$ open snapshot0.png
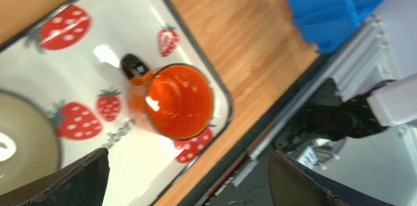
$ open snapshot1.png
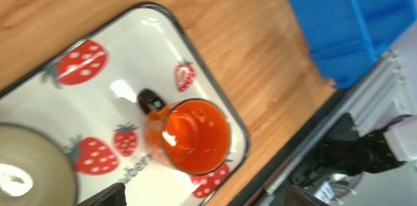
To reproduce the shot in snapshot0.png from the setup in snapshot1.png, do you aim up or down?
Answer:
down
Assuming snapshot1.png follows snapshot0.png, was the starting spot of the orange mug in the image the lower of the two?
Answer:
no
